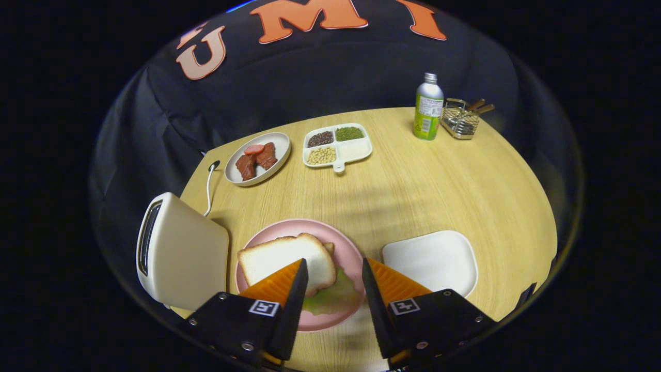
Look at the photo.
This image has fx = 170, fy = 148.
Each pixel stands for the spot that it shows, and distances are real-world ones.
The segment joining pixel (367, 187) and pixel (296, 292) has a length of 259 mm.
The distance from the camera to pixel (367, 187) is 319 mm.
The distance of pixel (399, 197) from pixel (346, 186) is about 106 mm.
Measured point to point, pixel (329, 141) and pixel (374, 172) are 160 mm apart.
Given pixel (399, 197) and pixel (374, 172), the farther one from the lens is pixel (374, 172).
